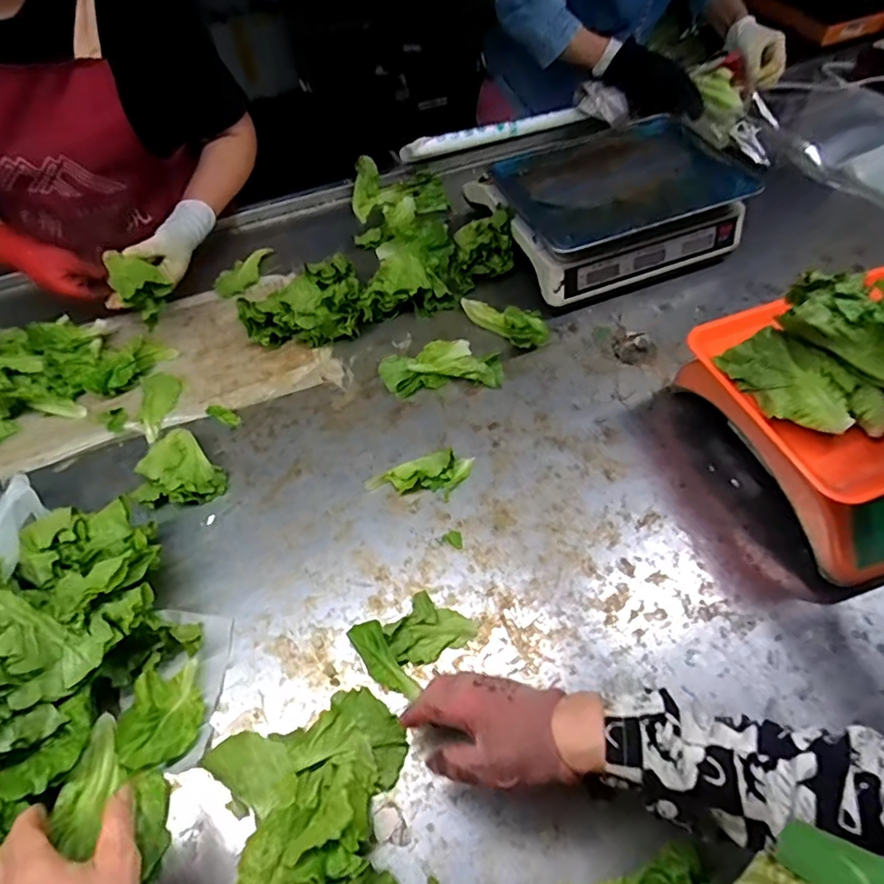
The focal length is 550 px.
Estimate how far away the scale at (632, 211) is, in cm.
86.3
